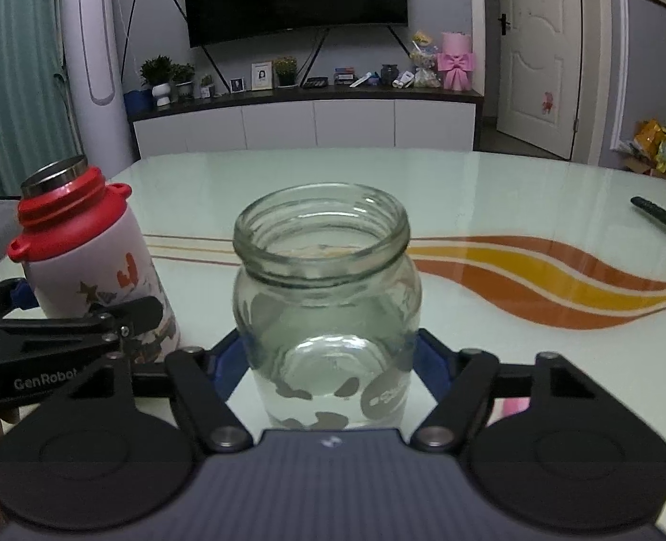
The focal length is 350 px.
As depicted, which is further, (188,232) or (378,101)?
(378,101)

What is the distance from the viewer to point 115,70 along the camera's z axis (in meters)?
1.58

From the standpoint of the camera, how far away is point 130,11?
4.906 feet

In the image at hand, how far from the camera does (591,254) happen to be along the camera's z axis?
0.952ft

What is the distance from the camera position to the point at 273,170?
1.641 feet

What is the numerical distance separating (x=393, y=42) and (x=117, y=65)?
5.340 feet

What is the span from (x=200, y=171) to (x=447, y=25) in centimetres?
153.1

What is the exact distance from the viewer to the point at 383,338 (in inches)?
3.97

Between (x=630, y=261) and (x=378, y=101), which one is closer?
(x=630, y=261)

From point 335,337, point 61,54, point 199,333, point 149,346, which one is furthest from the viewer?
point 61,54

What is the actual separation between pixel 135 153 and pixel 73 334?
2223 mm

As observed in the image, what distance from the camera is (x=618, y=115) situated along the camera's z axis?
4.373ft

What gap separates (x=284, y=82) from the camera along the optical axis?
166.3 centimetres

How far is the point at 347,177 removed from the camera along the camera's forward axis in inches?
18.02

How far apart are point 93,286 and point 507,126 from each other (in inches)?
106.12

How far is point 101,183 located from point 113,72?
216.5 centimetres

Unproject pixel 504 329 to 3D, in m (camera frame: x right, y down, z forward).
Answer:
(0.121, 0.043, 0.229)

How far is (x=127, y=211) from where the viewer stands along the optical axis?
0.555 feet

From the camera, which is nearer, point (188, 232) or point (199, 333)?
point (199, 333)

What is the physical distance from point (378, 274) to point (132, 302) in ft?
0.47

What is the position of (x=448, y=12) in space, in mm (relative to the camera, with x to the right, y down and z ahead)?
(568, -1240, 1314)

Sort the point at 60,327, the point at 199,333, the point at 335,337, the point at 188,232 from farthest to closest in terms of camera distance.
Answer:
1. the point at 188,232
2. the point at 199,333
3. the point at 60,327
4. the point at 335,337

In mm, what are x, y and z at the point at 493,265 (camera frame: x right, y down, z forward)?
(140, -3, 288)
